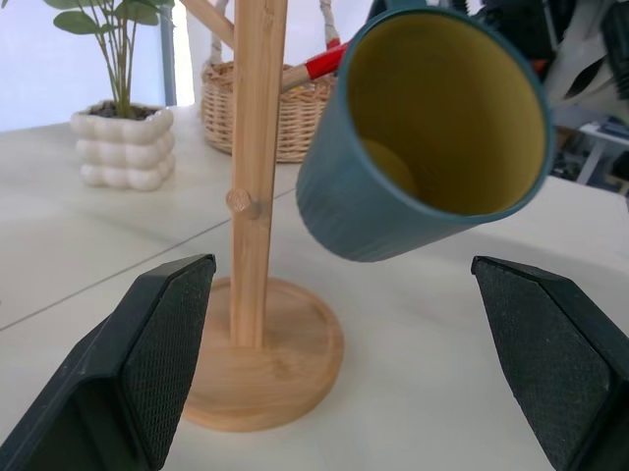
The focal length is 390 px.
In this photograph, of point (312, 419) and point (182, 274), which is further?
point (312, 419)

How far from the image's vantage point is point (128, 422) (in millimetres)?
60

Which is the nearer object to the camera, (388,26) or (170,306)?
(170,306)

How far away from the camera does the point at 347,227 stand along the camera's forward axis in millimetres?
158

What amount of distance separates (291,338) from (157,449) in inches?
7.68

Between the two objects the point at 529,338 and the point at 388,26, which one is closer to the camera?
the point at 529,338

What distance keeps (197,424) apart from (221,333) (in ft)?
0.197

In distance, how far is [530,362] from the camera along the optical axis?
0.077 m

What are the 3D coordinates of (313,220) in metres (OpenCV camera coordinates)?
(-0.001, -0.008, 0.183)

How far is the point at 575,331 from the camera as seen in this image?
0.214 ft

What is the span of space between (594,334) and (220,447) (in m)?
0.193

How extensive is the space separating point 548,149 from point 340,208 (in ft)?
0.244

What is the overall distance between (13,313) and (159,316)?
27.2 centimetres

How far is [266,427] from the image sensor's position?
212 millimetres

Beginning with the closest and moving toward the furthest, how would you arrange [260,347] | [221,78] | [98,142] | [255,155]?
[255,155] → [260,347] → [98,142] → [221,78]

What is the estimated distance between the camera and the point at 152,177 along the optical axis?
438mm

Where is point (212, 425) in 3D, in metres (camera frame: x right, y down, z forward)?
(-0.056, 0.103, 0.209)

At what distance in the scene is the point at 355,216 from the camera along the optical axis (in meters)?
0.144

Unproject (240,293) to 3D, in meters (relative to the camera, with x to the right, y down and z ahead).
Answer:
(-0.044, 0.033, 0.227)

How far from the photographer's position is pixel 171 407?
72 mm

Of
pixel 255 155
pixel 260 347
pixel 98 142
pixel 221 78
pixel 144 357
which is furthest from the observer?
pixel 221 78

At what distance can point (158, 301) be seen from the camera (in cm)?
6.9

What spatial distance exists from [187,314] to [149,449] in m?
0.026
